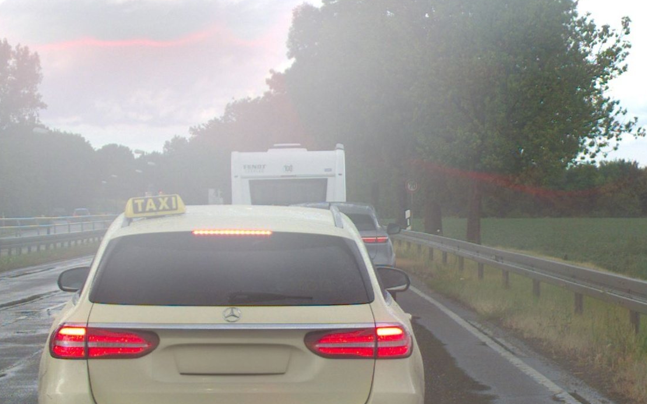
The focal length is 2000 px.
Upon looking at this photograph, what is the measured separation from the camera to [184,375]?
8526mm

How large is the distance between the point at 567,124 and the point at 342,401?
63767 mm

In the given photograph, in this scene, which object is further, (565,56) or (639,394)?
(565,56)

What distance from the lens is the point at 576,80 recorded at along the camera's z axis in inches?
2676

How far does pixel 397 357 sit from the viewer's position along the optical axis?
875 cm

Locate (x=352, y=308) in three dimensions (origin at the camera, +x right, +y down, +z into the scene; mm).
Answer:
(128, 463, 8718)

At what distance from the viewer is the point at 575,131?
64.7 m

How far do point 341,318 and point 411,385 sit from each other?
0.42 meters

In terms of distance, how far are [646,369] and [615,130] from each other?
168ft

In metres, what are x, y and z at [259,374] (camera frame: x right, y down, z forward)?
(-0.28, 0.75, 8.71)

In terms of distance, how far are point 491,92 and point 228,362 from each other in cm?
5800

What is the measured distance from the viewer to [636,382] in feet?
52.0

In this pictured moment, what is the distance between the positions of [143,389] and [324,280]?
0.92m

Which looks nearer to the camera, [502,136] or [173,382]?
[173,382]

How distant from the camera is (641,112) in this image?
6943 cm

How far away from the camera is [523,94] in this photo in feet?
239

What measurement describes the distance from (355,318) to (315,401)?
406 millimetres

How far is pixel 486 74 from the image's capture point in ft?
212

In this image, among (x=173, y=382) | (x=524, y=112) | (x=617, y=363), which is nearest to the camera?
(x=173, y=382)

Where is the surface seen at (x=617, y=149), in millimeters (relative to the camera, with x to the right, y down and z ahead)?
(10339, -1824, 70052)

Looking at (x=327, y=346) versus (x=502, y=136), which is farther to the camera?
(x=502, y=136)

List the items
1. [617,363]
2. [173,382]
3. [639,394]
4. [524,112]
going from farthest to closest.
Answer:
1. [524,112]
2. [617,363]
3. [639,394]
4. [173,382]

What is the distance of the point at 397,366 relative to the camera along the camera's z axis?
8.75m
